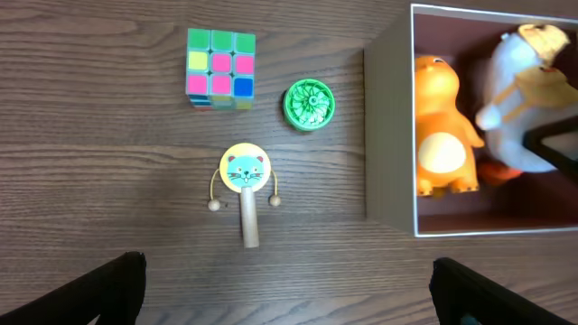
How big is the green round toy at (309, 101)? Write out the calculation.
True size ≈ 5.2 cm
Edge pixels: (309, 78), (309, 130)
Size in pixels = 130 - 78 = 52 px
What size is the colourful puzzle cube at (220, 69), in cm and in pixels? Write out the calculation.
True size ≈ 7.2 cm
Edge pixels: (219, 110), (222, 30)
Size in pixels = sqrt((222 - 219)^2 + (110 - 30)^2) = 80 px
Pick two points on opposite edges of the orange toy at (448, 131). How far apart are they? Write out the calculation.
True size ≈ 12.0 cm
Edge pixels: (447, 65), (450, 189)
Size in pixels = sqrt((450 - 447)^2 + (189 - 65)^2) = 124 px
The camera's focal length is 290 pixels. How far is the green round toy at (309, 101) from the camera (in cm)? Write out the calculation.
Depth = focal length * true size / size in pixels = 290 * 5.2 / 52 = 29.0 cm
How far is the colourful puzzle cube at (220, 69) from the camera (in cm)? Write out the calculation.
Depth = focal length * true size / size in pixels = 290 * 7.2 / 80 = 26.1 cm
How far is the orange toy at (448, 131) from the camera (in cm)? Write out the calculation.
Depth = focal length * true size / size in pixels = 290 * 12.0 / 124 = 28.1 cm
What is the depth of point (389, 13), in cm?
33.9
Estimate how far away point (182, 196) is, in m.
0.291
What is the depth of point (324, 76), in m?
0.323
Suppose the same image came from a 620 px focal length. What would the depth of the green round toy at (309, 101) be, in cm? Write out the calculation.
Depth = focal length * true size / size in pixels = 620 * 5.2 / 52 = 62.0 cm
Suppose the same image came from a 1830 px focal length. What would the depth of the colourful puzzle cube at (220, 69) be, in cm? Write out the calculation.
Depth = focal length * true size / size in pixels = 1830 * 7.2 / 80 = 164.7 cm
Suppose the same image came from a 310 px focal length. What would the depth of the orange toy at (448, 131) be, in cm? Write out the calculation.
Depth = focal length * true size / size in pixels = 310 * 12.0 / 124 = 30.0 cm
